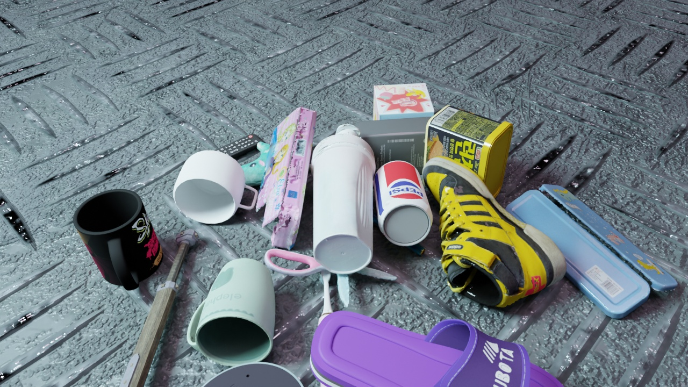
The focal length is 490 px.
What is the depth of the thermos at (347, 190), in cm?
67.1
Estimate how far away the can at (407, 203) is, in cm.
67.9
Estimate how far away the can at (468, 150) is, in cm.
72.3
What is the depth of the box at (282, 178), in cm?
72.8
